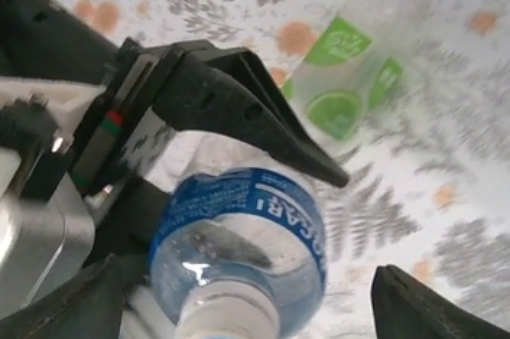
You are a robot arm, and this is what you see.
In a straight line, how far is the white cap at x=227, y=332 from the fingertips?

The gap is 0.020 metres.

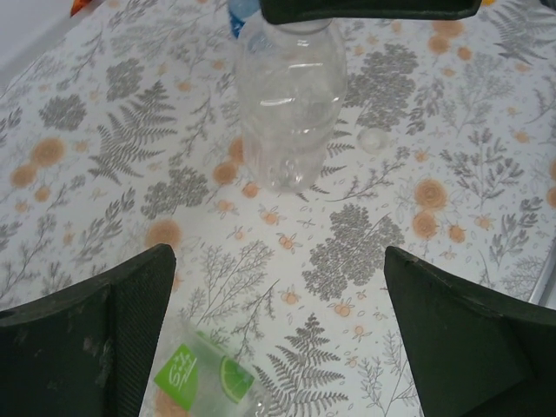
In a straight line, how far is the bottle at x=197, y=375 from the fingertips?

The gap is 0.206 metres.

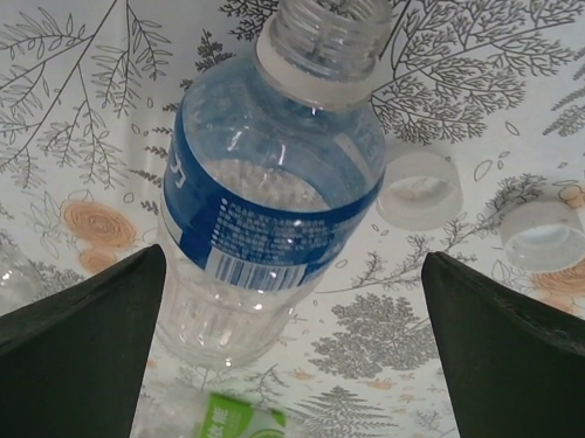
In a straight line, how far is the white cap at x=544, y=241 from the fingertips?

The gap is 0.106 metres.

